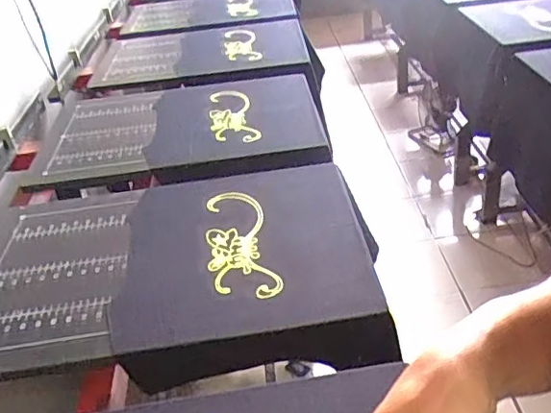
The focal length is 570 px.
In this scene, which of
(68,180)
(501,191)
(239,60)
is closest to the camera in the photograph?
(68,180)

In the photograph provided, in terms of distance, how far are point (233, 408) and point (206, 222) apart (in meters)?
0.390

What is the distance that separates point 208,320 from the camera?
0.753 meters

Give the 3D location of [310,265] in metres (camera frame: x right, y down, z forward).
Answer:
(0.051, 0.087, 0.839)

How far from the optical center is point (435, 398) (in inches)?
12.30

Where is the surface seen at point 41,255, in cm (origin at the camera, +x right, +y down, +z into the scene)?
(-37.4, 7.9, 93.6)

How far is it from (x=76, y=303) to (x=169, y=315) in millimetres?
149

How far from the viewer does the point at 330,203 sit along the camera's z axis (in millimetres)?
961

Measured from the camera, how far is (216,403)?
2.110ft

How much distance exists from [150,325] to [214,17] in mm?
1666

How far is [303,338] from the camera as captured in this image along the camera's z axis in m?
0.742

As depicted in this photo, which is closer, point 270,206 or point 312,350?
point 312,350

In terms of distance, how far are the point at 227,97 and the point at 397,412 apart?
1.156 m

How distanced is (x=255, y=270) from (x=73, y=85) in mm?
1099

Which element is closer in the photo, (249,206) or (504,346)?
(504,346)

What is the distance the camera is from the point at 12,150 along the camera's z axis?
1251mm

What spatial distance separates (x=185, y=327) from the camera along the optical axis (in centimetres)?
74.6

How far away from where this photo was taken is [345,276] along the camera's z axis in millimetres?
792

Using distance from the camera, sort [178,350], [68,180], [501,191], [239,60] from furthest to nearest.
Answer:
[501,191] → [239,60] → [68,180] → [178,350]

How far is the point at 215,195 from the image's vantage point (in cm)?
102.8

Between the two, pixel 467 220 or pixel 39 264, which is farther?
pixel 467 220

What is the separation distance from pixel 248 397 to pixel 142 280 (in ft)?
0.920

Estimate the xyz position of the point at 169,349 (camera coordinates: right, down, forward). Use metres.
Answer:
(-0.134, 0.182, 0.740)
